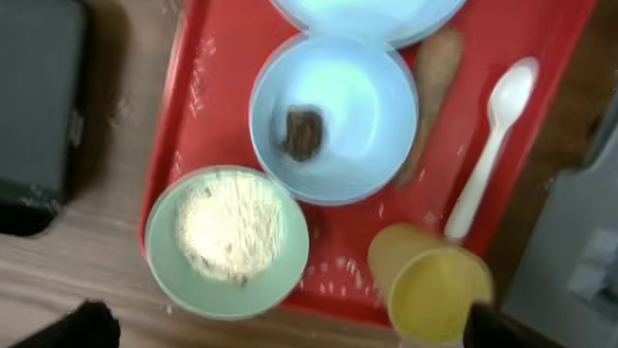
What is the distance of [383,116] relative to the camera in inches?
11.71

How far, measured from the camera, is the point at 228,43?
0.953ft

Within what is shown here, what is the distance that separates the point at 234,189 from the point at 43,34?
0.18 metres

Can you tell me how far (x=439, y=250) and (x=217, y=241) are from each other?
0.573 feet

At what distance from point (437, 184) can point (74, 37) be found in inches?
12.37

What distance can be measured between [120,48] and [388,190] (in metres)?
0.24

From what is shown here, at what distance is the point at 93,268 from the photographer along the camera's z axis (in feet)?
1.03

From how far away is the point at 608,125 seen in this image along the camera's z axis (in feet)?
1.11

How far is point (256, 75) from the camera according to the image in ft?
0.98

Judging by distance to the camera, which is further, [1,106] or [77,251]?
[77,251]

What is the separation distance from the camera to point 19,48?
0.27 m

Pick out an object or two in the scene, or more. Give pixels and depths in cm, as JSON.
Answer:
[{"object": "plate", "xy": [366, 0], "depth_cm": 29.5}, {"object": "dark scrap", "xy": [304, 133], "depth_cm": 29.2}, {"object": "blue bowl", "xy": [366, 93], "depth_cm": 29.8}]

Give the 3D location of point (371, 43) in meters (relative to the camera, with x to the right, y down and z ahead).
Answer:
(0.041, -0.087, 0.257)

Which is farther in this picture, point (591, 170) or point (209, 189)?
point (591, 170)

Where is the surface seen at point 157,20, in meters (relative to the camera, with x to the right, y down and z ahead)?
(-0.115, -0.116, 0.282)

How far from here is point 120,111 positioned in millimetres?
292

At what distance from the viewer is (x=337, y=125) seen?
308 millimetres

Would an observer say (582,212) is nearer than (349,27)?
No
